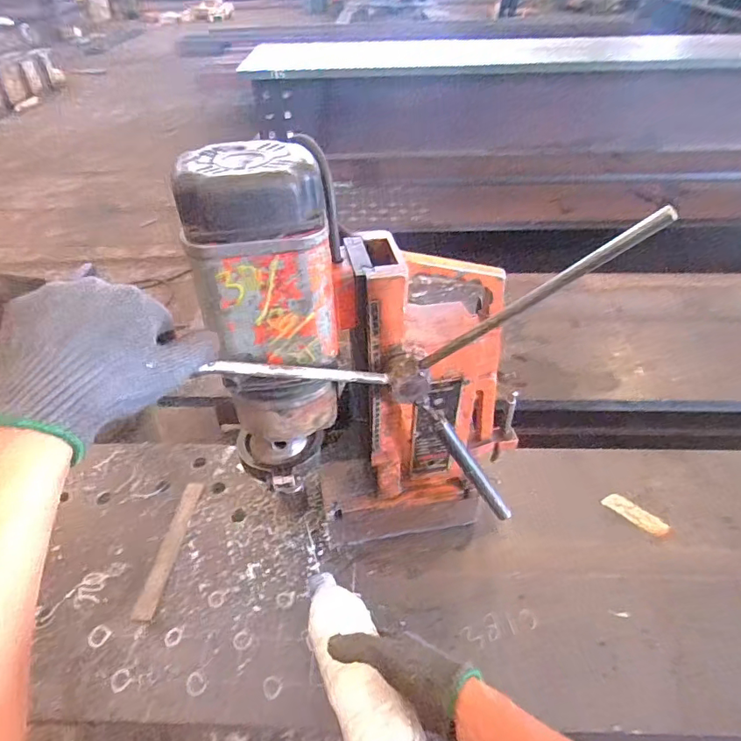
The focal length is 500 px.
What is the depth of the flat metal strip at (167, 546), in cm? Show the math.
Edge pixels: (194, 482), (139, 623)
Actual size ≈ 24.1 cm
Size in pixels = √((194 - 139)² + (623 - 482)²) = 151 px
Distance = focal length × actual size / size in pixels = 500 × 24.1 / 151 = 79.8 cm
